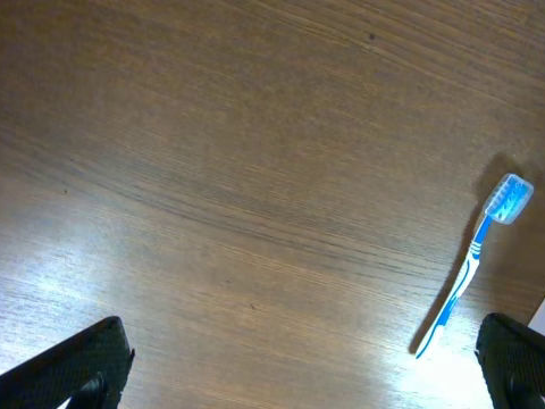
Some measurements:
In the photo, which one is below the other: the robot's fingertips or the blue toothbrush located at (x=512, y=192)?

the robot's fingertips

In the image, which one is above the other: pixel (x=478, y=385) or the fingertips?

the fingertips

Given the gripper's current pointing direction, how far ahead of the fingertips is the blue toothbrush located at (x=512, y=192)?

0.183m

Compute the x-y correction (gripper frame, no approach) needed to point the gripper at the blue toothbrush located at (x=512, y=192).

0.155m to the right, 0.041m down

